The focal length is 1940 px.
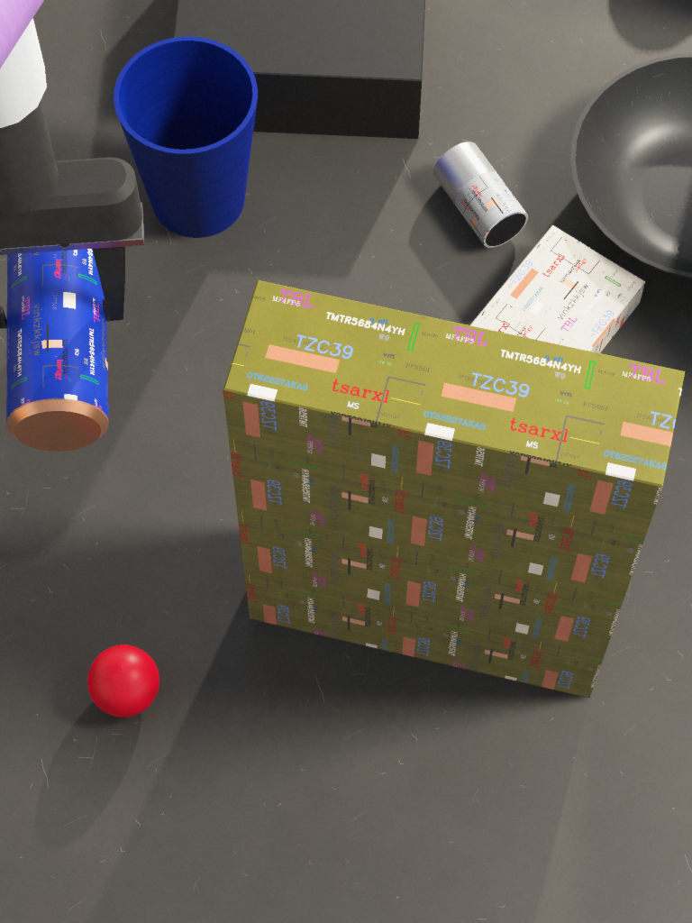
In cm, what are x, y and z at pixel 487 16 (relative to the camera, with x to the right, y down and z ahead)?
(9.6, -30.0, 130.9)

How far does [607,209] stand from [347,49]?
0.19 m

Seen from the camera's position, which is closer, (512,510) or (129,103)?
(512,510)

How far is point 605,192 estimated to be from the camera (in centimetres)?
123.1

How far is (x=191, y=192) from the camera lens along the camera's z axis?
3.847ft

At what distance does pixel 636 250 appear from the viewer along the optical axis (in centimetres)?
120.5

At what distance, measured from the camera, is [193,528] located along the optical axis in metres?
1.14

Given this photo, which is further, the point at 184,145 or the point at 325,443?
the point at 184,145

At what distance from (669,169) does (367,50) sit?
0.21 m

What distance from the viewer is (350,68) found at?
1212 millimetres

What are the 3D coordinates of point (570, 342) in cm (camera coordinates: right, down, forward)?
(13.5, -7.2, 116.7)

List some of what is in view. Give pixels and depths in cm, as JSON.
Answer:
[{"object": "battery", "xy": [480, 195], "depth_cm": 120.8}, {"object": "ball", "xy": [123, 680], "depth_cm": 106.0}]

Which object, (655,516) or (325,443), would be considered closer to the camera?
(325,443)

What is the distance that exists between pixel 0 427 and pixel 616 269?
15.26 inches

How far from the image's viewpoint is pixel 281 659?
1.11 metres

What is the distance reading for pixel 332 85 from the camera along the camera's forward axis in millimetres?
1217

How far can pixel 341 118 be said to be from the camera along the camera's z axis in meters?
1.25

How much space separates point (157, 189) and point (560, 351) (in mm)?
391
